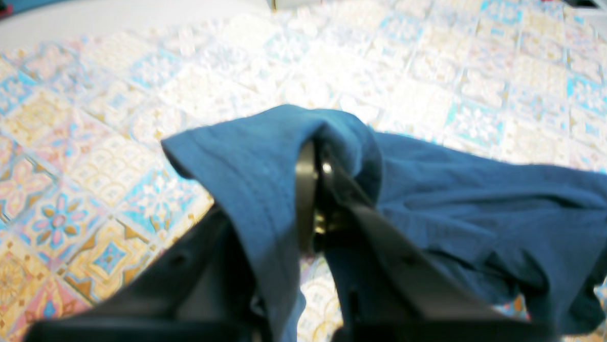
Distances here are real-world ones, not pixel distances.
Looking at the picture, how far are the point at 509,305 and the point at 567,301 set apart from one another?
0.07 metres

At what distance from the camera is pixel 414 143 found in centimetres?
40.4

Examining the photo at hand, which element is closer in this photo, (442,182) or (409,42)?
(442,182)

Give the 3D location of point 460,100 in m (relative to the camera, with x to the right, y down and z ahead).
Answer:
(0.268, -0.120, 0.478)

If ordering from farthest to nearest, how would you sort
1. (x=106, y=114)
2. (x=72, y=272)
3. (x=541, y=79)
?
(x=541, y=79) > (x=106, y=114) > (x=72, y=272)

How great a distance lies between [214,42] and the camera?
0.54m

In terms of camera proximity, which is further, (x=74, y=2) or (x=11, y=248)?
(x=74, y=2)

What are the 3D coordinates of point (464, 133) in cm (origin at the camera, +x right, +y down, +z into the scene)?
(25.4, -5.9, 44.2)

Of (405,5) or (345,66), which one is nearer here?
(345,66)

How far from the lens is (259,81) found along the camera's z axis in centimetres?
48.5

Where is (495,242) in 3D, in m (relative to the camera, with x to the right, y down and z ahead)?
(0.219, 0.082, 0.319)

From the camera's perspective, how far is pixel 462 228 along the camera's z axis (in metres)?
0.31

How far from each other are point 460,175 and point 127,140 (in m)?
0.48

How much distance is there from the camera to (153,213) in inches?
14.10

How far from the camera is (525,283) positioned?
30.0 cm

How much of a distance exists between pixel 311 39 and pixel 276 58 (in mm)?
89

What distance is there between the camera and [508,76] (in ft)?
1.68

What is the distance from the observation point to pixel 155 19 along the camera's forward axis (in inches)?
22.41

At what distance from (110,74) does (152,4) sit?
8.76 inches

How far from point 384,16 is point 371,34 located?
0.07 meters

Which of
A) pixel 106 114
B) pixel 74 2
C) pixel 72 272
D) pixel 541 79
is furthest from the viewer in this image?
pixel 74 2

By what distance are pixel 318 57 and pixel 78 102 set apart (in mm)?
421

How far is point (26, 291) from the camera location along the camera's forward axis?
309 mm
